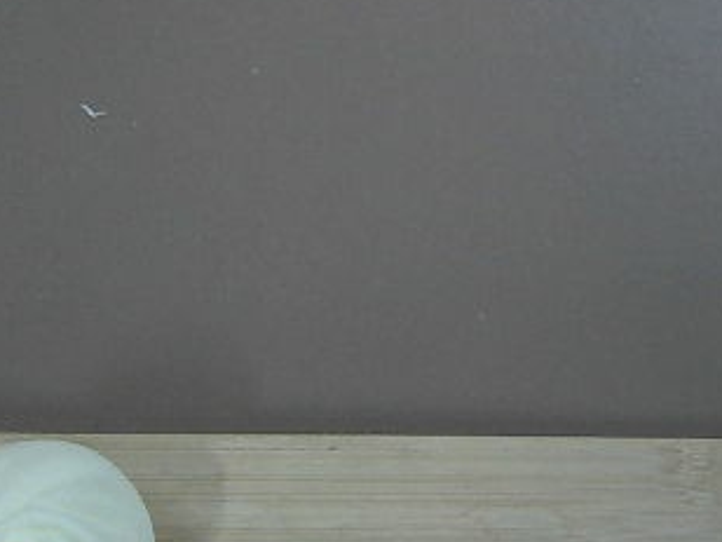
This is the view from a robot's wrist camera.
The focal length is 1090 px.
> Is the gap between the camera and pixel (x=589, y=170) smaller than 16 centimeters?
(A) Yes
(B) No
B
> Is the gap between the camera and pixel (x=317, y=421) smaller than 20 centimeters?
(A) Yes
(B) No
B
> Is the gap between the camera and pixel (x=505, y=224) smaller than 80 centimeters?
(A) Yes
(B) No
A
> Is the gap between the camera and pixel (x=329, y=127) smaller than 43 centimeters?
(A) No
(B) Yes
B
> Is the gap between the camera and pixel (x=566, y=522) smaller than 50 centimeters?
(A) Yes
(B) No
A
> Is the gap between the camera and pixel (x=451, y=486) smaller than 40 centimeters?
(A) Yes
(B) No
A
